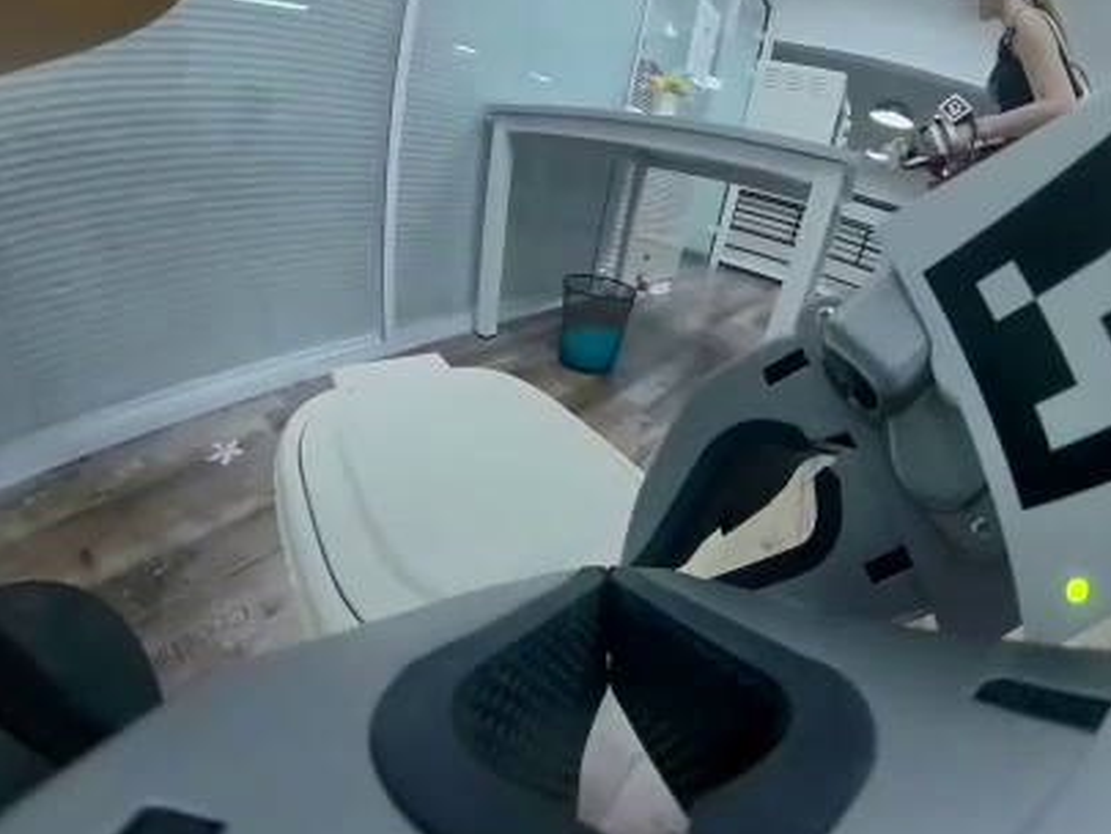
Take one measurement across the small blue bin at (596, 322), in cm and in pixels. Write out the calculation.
True span ≈ 21.1 cm
Opposite edges: (560, 318), (625, 329)
Span in pixels = sqrt((625 - 560)^2 + (329 - 318)^2) = 66 px
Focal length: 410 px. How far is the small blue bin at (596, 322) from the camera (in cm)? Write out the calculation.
Distance from the camera = focal length * true span / span in pixels = 410 * 21.1 / 66 = 131.1 cm
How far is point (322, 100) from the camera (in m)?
0.724
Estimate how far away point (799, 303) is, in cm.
87.2
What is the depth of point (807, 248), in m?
0.821
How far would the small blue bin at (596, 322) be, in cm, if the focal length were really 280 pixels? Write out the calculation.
Distance from the camera = focal length * true span / span in pixels = 280 * 21.1 / 66 = 89.5 cm
